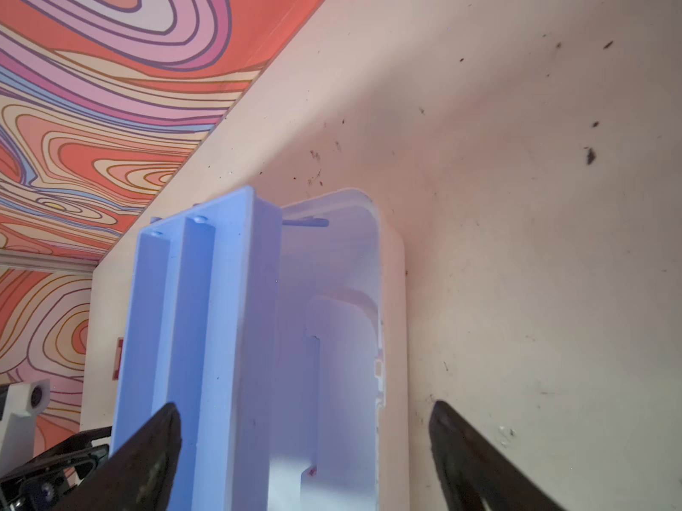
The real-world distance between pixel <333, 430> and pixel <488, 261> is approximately 6.0 in.
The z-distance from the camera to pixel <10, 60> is 11.6 in.
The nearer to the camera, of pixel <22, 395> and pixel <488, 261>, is pixel <488, 261>.
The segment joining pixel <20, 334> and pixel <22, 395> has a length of 23.3 in.
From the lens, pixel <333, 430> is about 8.4 in away.
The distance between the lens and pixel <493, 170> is 7.4 in.
